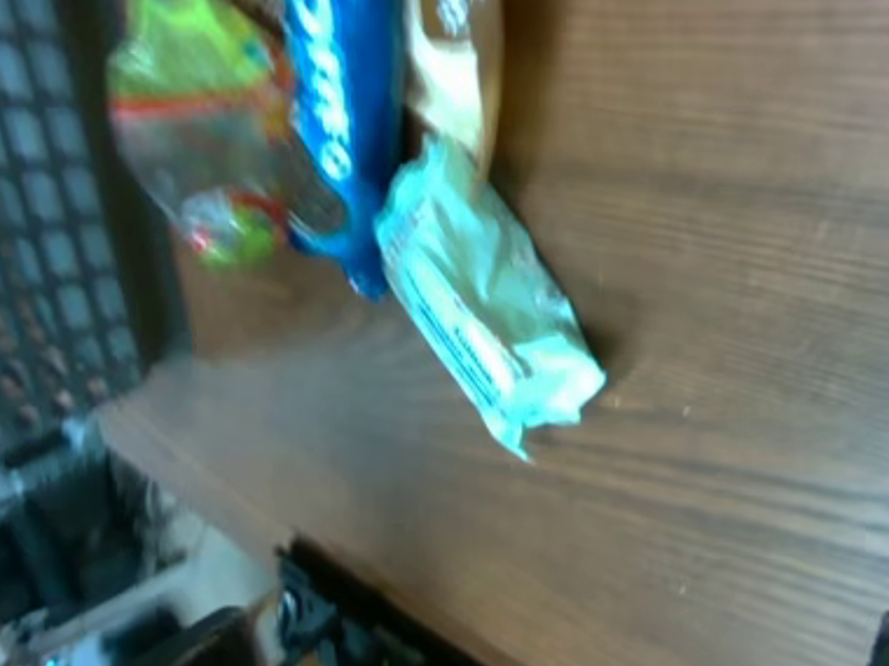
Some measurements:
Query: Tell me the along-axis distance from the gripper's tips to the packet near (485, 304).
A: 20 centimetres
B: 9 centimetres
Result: A
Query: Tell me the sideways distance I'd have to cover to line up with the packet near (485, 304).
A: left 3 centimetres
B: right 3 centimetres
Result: A
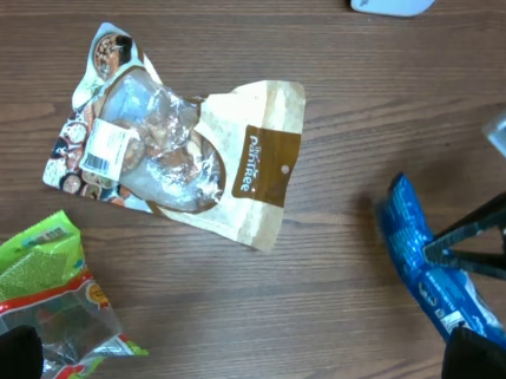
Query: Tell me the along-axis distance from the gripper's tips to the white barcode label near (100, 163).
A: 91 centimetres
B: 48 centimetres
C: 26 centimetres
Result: C
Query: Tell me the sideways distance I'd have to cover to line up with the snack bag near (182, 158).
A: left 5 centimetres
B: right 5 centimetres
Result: A
